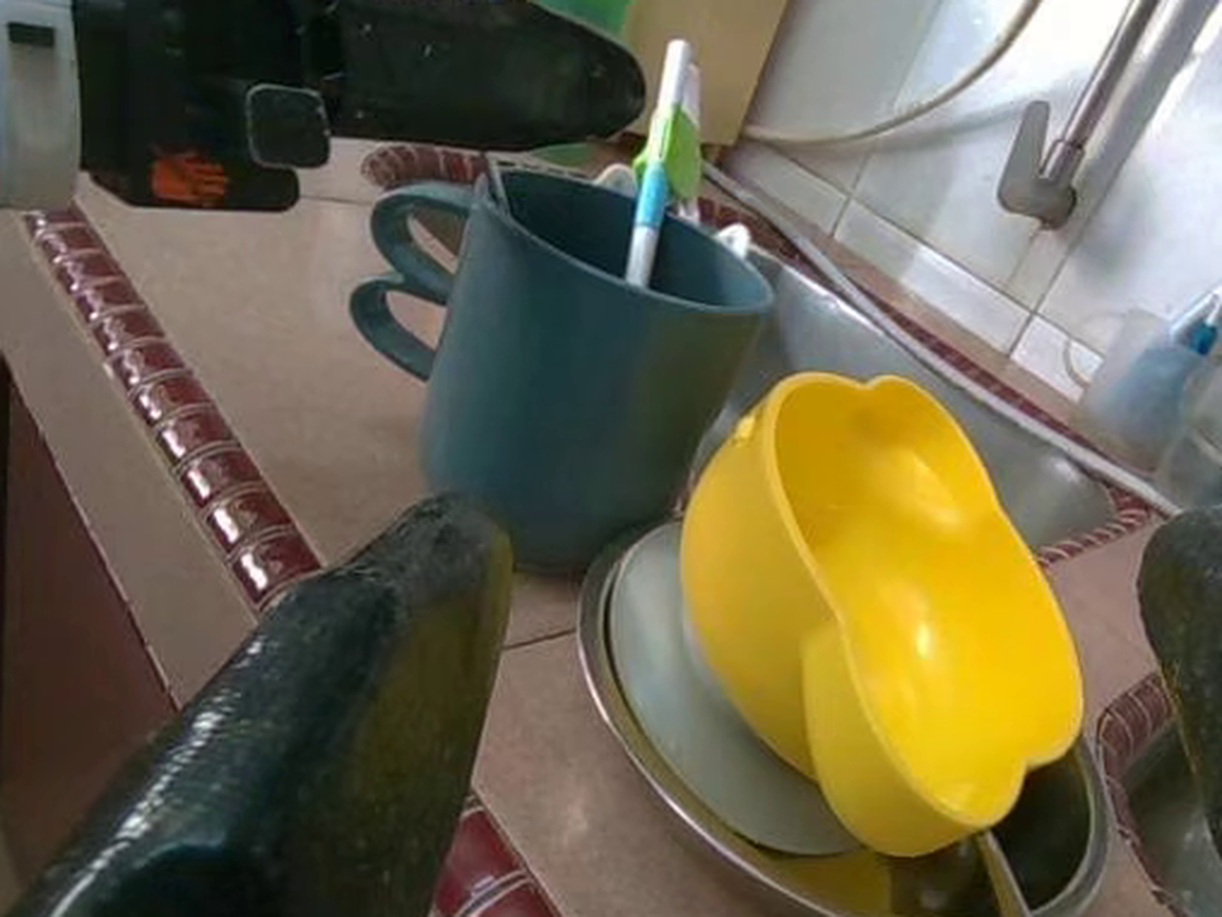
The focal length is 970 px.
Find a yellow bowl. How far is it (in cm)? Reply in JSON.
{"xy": [879, 624], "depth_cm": 26.4}
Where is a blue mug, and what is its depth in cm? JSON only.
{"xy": [578, 383], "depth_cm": 23.7}
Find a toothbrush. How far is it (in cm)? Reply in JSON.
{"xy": [679, 54], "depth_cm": 29.1}
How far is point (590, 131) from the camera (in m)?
0.24
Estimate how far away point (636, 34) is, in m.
0.68
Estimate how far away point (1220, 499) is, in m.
0.52
